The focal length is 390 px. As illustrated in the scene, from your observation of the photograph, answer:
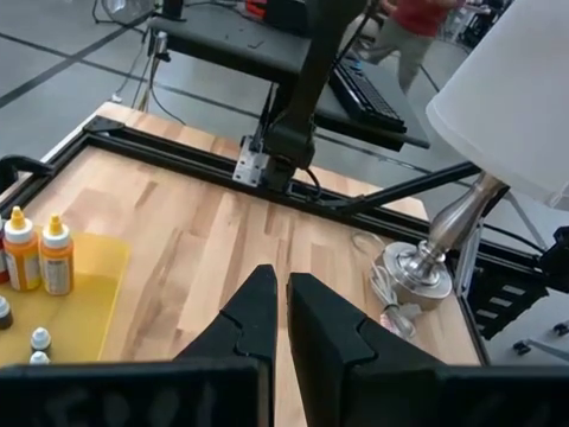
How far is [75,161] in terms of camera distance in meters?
0.64

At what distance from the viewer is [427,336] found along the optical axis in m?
0.61

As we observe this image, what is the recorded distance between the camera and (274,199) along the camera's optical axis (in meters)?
0.74

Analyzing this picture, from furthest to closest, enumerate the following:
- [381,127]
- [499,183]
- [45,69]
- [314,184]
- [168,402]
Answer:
[45,69] > [381,127] > [314,184] > [499,183] > [168,402]

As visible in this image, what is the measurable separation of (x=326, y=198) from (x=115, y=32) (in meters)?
3.38

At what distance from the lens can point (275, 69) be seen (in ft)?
3.08

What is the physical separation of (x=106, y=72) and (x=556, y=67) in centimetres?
295.1

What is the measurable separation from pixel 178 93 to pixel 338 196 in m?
2.35

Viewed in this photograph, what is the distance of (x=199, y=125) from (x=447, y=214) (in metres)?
2.16

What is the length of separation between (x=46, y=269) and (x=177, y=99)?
8.232 feet

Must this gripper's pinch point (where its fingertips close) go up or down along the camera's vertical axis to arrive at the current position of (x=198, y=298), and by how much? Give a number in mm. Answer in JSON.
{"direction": "down", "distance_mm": 97}

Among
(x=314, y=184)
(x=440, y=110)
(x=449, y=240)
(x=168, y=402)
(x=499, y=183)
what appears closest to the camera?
(x=168, y=402)

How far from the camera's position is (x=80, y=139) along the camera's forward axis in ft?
2.20

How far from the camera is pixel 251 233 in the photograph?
2.154ft

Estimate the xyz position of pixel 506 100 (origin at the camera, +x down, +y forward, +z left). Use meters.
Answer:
(-0.123, 0.437, -0.240)

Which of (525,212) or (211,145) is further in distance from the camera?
(525,212)

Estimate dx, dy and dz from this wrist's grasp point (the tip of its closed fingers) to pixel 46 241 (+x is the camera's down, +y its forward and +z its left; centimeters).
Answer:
(1.0, 28.8, 26.1)

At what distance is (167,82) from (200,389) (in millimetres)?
3147

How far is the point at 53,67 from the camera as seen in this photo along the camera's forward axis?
8.375 ft

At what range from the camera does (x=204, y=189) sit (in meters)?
0.70

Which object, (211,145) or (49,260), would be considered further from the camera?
(211,145)

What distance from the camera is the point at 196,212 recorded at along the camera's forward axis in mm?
650

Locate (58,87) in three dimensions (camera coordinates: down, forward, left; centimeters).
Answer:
(-82.9, 238.8, 148.1)

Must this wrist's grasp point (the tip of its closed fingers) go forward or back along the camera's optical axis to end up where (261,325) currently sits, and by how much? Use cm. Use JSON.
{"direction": "back", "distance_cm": 4.0}

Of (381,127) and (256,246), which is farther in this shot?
(381,127)

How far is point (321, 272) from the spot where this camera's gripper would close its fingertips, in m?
0.54

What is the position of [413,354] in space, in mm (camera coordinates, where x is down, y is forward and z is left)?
(23, 63, -20)
